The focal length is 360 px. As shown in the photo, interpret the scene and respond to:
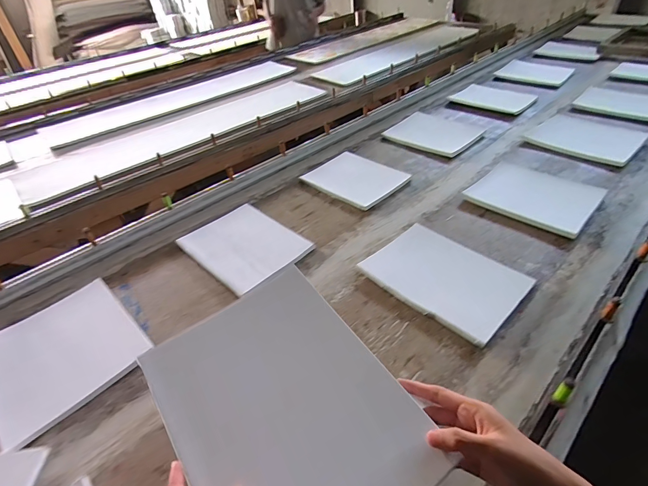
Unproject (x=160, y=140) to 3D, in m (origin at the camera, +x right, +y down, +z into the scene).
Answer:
(-0.740, -0.463, 1.642)

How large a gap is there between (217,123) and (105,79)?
0.989 metres

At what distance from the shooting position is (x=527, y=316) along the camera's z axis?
63.0 centimetres

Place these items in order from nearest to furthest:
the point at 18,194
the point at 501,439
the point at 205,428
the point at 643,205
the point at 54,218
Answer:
the point at 501,439
the point at 205,428
the point at 643,205
the point at 54,218
the point at 18,194

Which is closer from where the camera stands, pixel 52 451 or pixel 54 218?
pixel 52 451

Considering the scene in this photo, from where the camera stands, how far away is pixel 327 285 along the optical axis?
72.1 centimetres

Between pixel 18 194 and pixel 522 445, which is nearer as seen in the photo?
pixel 522 445

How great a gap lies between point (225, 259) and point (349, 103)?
1.229m

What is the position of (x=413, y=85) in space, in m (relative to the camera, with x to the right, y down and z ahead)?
(0.543, -0.951, 2.198)

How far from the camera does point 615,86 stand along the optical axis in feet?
4.660

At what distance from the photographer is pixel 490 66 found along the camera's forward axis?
1.635 m

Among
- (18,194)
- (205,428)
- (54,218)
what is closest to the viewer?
(205,428)

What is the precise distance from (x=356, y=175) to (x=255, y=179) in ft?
0.949

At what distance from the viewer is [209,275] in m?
0.762

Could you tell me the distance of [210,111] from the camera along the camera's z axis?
1.899 metres

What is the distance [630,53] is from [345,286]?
1.758 meters

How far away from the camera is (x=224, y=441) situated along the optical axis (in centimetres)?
35.1

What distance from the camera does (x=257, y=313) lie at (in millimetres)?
419

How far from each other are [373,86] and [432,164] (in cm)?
87.5

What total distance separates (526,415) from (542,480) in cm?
24.5

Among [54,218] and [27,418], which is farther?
[54,218]

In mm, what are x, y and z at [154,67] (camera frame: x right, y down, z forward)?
(-1099, -1142, 2360)

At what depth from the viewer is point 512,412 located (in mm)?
510
